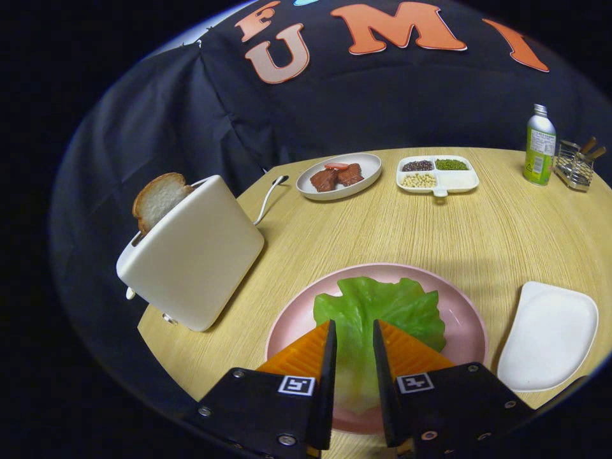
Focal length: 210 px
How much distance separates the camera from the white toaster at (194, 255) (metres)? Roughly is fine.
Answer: 0.24 metres
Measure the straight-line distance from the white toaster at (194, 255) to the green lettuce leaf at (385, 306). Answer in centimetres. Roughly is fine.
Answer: 23 centimetres
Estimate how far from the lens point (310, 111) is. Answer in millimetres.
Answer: 686 millimetres
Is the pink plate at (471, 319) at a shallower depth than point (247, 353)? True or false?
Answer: true
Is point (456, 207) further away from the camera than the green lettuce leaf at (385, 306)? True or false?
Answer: true
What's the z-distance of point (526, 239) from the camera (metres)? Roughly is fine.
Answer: 0.16 metres
